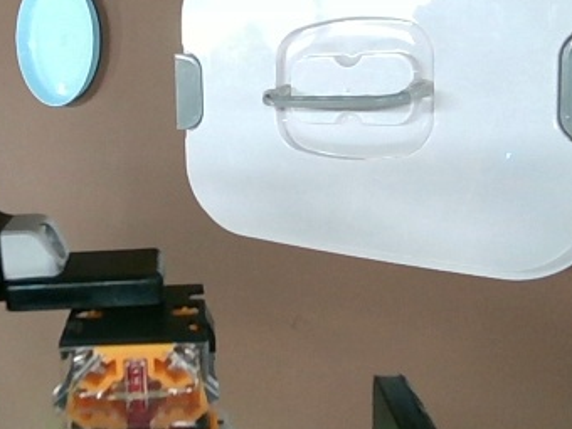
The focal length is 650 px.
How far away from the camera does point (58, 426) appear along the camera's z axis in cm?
103.5

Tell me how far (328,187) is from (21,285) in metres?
0.344

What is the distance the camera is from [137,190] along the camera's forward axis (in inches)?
32.63

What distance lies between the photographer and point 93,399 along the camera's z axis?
14.5cm

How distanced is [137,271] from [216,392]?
3.3 centimetres

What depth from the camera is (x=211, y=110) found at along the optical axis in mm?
523

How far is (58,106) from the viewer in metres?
0.904

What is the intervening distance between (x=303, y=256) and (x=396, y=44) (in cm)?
30.9

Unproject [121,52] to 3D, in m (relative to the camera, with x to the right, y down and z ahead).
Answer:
(-0.210, -0.207, 0.805)

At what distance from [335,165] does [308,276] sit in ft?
0.789

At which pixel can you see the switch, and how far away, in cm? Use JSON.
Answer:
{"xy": [135, 396], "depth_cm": 14.6}

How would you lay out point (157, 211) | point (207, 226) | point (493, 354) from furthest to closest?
point (157, 211) → point (207, 226) → point (493, 354)

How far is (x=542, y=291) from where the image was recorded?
1.826 feet

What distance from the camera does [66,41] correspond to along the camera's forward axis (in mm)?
849

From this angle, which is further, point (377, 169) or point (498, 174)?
point (377, 169)

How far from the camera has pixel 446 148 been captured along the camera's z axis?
0.421 meters

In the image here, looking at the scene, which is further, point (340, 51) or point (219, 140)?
point (219, 140)

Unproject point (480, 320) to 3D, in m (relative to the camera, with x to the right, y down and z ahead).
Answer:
(0.166, 0.090, 0.592)
